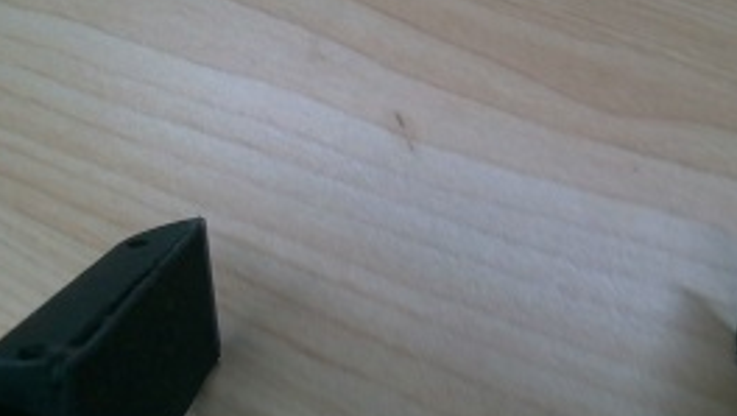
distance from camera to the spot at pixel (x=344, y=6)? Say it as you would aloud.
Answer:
Fourteen centimetres
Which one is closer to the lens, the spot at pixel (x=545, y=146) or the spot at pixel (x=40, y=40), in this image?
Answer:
The spot at pixel (x=545, y=146)
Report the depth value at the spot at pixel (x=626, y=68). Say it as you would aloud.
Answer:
Twelve centimetres
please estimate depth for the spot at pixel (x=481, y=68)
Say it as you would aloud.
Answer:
Thirteen centimetres
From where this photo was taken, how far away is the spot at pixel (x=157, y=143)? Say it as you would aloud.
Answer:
Twelve centimetres
